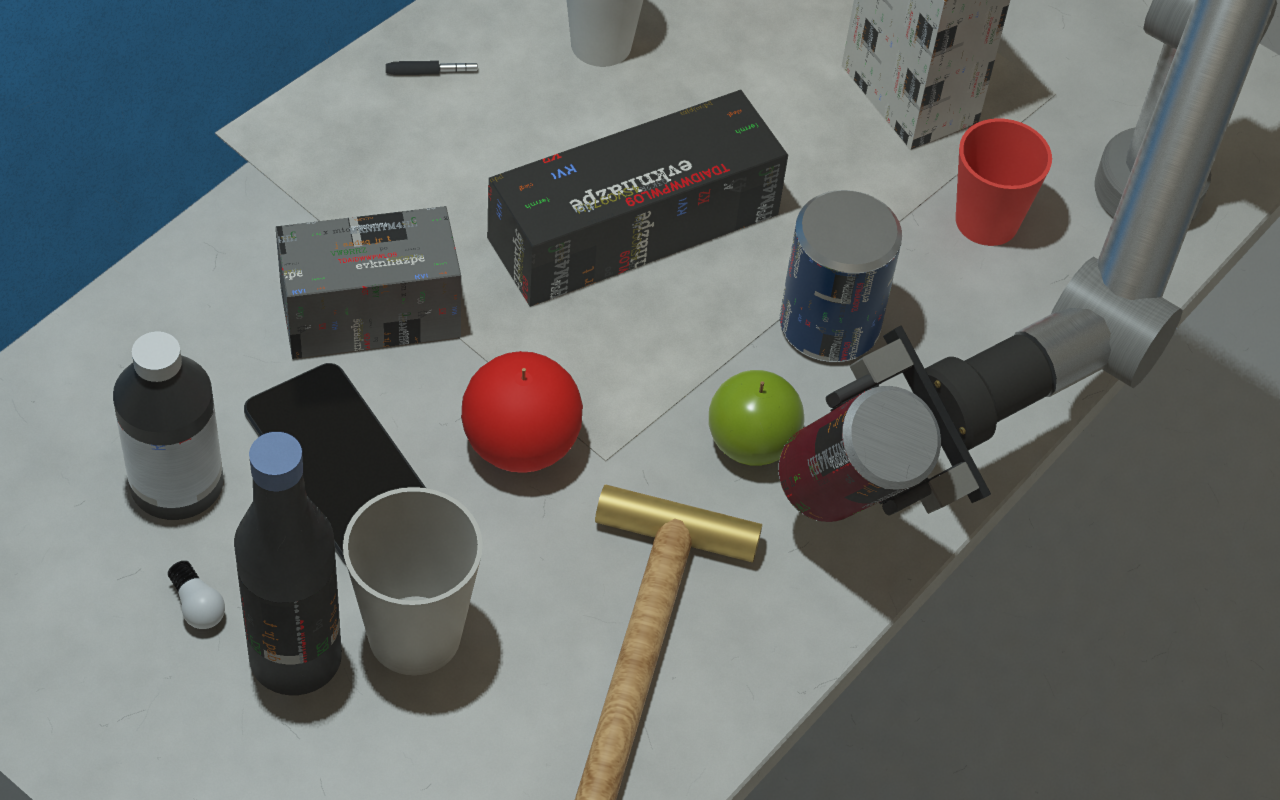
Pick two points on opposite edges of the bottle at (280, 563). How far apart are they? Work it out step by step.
Real size ≈ 5.8 cm
Edges: (237, 568), (335, 558)
Size in pixels = √((335 - 237)² + (568 - 558)²) = 99 px
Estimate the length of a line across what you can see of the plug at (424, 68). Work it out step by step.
Real size ≈ 7.1 cm
Edges: (385, 68), (477, 68)
Size in pixels = 477 - 385 = 92 px
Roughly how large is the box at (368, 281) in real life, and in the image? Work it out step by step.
Real size ≈ 12.2 cm
Edges: (281, 293), (459, 270)
Size in pixels = √((459 - 281)² + (293 - 270)²) = 179 px
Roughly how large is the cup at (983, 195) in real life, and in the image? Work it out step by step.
Real size ≈ 9.3 cm
Edges: (964, 235), (1020, 123)
Size in pixels = √((1020 - 964)² + (235 - 123)²) = 125 px
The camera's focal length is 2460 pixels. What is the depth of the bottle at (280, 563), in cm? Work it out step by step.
Depth = focal length × real size / size in pixels = 2460 × 5.8 / 99 = 144.1 cm
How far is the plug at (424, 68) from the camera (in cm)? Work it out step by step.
Depth = focal length × real size / size in pixels = 2460 × 7.1 / 92 = 189.8 cm
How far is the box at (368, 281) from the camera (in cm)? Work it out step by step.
Depth = focal length × real size / size in pixels = 2460 × 12.2 / 179 = 167.7 cm
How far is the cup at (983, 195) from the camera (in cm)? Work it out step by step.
Depth = focal length × real size / size in pixels = 2460 × 9.3 / 125 = 183.0 cm
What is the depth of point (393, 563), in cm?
159.6
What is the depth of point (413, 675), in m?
1.597
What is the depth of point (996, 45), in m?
1.841
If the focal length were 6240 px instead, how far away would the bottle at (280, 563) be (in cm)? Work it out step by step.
Depth = focal length × real size / size in pixels = 6240 × 5.8 / 99 = 365.6 cm
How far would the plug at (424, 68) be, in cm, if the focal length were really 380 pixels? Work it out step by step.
Depth = focal length × real size / size in pixels = 380 × 7.1 / 92 = 29.3 cm
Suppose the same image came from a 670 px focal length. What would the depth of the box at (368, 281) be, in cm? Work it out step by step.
Depth = focal length × real size / size in pixels = 670 × 12.2 / 179 = 45.7 cm
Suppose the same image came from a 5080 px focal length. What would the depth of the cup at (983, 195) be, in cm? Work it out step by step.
Depth = focal length × real size / size in pixels = 5080 × 9.3 / 125 = 378.0 cm
